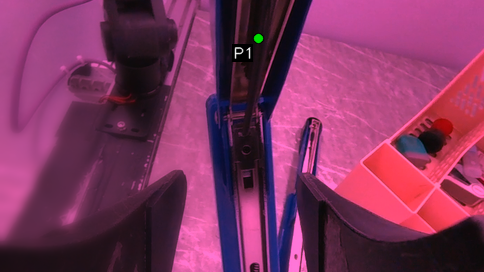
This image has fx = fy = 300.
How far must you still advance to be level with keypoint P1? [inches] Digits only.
0.4
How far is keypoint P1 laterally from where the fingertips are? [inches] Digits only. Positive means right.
+0.3
